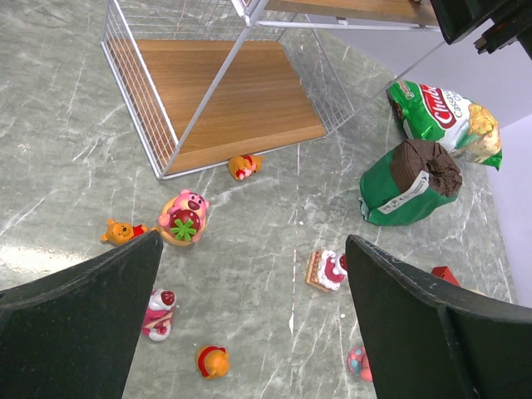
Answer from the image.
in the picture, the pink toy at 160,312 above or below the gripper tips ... Below.
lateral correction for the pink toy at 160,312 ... 3 inches left.
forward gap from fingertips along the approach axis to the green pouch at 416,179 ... 10 inches.
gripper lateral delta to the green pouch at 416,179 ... 9 inches right.
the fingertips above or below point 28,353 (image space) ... Above.
